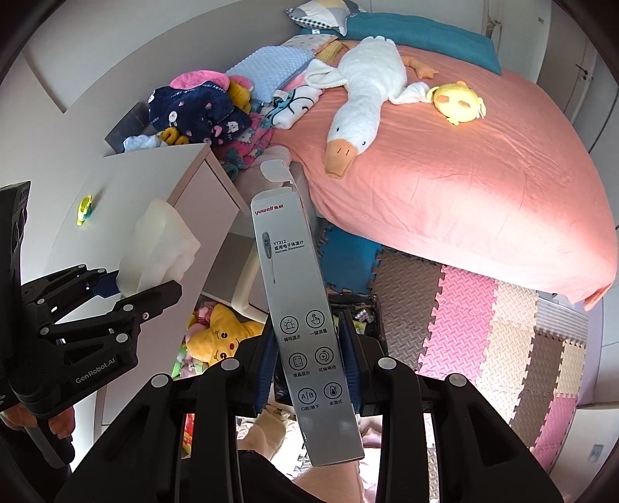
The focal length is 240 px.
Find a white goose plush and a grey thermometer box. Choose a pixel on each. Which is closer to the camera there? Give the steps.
White goose plush: pixel (372, 70), depth ≈ 61.8 cm
Grey thermometer box: pixel (301, 318), depth ≈ 10.3 cm
Comparison: 10.3 < 61.8
Closer to the camera: grey thermometer box
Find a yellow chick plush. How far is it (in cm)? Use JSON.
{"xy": [456, 100], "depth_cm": 57.1}
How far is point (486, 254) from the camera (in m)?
0.696
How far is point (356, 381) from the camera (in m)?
0.075
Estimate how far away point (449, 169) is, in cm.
57.4
